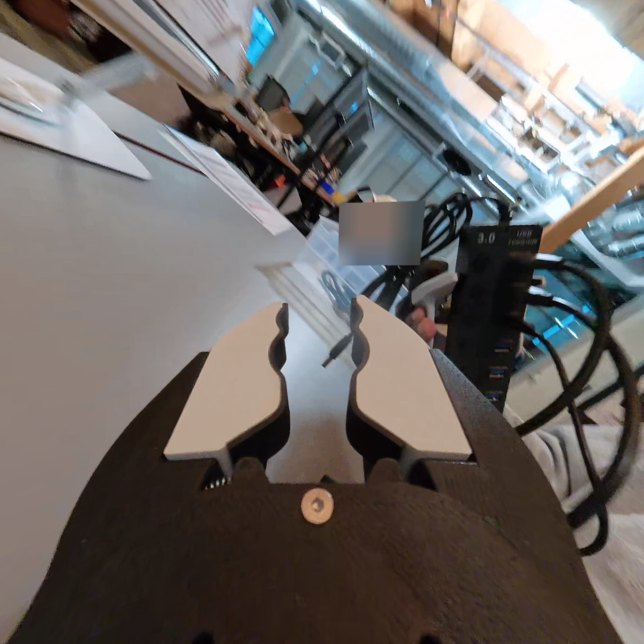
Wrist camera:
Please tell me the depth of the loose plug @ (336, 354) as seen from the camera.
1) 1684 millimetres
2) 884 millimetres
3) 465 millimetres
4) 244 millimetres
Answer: 4)
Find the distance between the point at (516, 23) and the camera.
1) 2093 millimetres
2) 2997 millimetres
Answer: 2)
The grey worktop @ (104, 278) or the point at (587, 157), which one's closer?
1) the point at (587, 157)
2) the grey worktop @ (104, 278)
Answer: 2)
